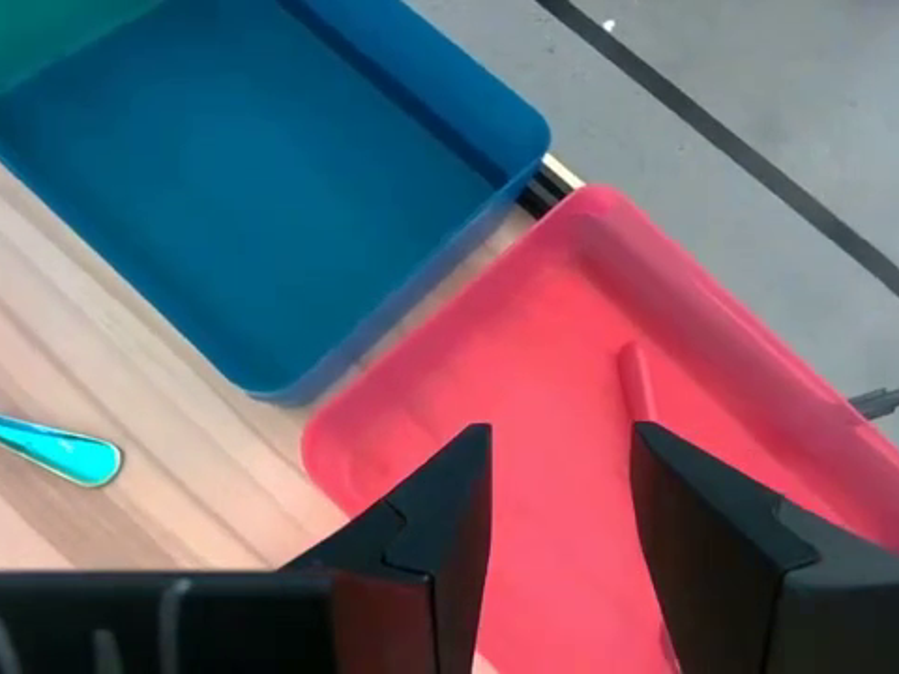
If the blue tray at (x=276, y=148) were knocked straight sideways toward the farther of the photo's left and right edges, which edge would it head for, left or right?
right
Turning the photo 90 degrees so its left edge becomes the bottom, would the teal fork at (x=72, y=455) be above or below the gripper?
below
